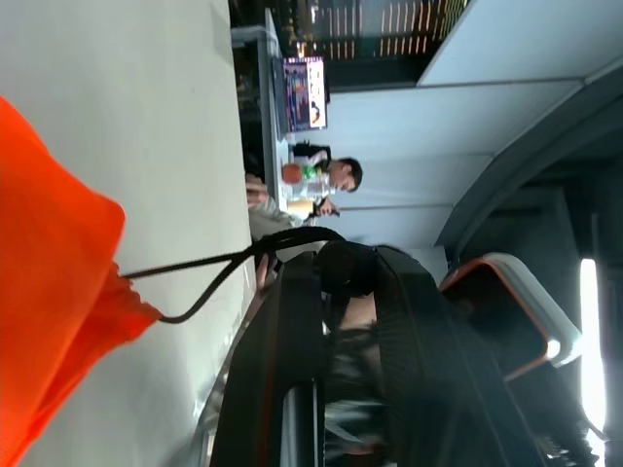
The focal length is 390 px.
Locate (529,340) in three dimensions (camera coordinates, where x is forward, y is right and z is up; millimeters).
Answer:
(129, 74, -36)

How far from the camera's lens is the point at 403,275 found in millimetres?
80

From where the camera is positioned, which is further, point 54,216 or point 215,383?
point 215,383

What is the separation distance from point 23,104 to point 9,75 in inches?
0.42

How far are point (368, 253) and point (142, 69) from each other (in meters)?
0.24

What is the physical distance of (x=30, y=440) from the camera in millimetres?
139

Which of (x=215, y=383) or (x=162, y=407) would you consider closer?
(x=162, y=407)

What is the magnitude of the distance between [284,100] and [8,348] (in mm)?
1418

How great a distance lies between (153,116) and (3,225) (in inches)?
6.84

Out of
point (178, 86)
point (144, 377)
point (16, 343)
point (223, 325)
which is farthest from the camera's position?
point (223, 325)

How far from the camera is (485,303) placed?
0.15 metres

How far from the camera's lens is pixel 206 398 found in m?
0.37

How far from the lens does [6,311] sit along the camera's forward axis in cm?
12.8

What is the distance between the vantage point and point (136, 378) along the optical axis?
0.23 metres

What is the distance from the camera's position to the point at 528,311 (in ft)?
0.43

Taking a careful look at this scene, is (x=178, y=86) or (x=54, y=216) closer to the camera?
(x=54, y=216)

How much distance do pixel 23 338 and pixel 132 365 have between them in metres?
0.10

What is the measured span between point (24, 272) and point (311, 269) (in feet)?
0.37

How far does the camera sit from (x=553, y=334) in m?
0.13

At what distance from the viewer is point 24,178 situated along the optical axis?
13.6 centimetres

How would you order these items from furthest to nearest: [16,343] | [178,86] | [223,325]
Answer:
[223,325]
[178,86]
[16,343]

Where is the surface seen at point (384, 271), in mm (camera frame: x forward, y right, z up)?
(89, 17, -9)

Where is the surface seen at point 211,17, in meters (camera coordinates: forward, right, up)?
(0.461, -0.121, 0.264)
